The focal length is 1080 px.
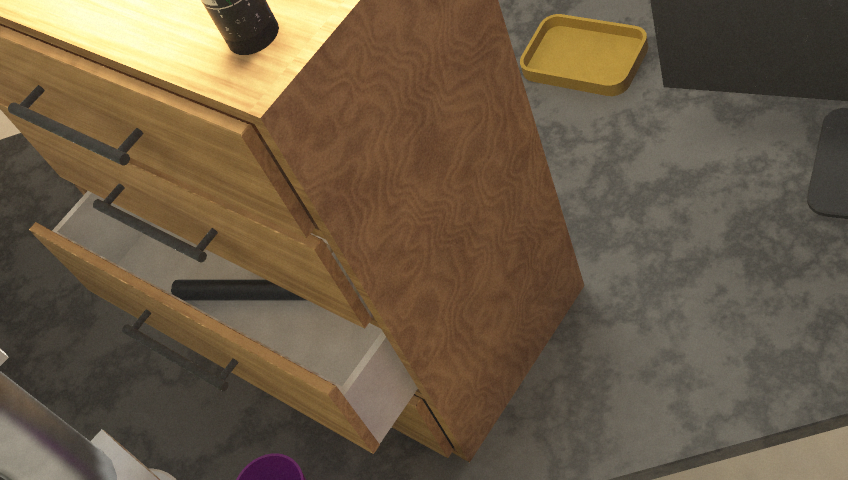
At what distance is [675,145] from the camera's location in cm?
144.8

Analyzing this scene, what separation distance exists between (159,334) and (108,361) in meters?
0.080

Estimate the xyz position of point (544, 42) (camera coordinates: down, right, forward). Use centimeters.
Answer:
(-29.7, 18.1, 162.2)

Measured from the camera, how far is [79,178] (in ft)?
4.002

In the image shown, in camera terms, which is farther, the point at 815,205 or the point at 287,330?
the point at 815,205

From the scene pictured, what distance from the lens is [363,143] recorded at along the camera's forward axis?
0.892 meters

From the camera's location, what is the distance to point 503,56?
1021 mm

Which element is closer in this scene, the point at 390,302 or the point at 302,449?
the point at 390,302

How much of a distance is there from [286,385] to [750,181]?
2.183ft

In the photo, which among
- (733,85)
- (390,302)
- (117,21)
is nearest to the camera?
(117,21)

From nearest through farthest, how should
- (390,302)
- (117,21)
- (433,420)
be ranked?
(117,21)
(390,302)
(433,420)

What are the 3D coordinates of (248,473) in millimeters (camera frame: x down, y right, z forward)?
(272, -204, 1255)

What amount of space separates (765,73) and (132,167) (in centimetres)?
73.0

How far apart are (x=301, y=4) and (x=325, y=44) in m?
0.053

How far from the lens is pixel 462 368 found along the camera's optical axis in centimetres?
117.2

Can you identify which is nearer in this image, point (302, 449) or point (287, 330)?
point (287, 330)

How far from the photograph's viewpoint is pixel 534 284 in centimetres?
124.5

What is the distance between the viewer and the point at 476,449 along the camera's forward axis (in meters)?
1.272

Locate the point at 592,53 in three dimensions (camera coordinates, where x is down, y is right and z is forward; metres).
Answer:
(-0.274, 0.247, 1.582)

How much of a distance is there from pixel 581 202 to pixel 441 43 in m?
0.555

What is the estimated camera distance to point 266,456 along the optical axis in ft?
4.108

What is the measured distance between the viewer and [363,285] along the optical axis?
3.160 feet

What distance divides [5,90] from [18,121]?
7.9 cm
